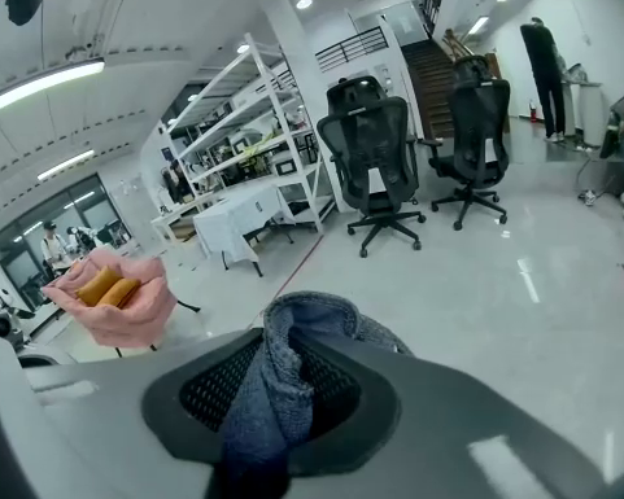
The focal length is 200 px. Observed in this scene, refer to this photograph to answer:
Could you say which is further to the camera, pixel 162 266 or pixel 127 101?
pixel 127 101

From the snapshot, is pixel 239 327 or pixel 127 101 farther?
pixel 127 101

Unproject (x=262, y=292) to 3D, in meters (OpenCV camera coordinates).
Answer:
(-0.373, 0.334, 1.466)

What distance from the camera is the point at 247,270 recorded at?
5.888 ft

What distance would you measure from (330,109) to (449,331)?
4.276ft

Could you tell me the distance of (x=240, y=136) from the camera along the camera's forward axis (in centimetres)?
191.9

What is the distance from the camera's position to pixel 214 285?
171.6 cm

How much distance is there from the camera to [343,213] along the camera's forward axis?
7.305 ft

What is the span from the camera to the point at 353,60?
4898mm

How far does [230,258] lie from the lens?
210.0 cm

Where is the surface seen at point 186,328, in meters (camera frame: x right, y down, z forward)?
(-0.956, 0.643, 1.292)

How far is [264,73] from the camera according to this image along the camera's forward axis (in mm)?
1242

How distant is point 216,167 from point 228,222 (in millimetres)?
1279

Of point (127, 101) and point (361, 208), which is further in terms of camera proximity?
point (127, 101)

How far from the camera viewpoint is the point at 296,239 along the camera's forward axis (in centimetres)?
204.5

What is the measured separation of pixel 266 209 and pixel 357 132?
3.041 ft

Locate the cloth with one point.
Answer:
[279, 388]

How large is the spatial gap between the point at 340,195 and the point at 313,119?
2.804 ft
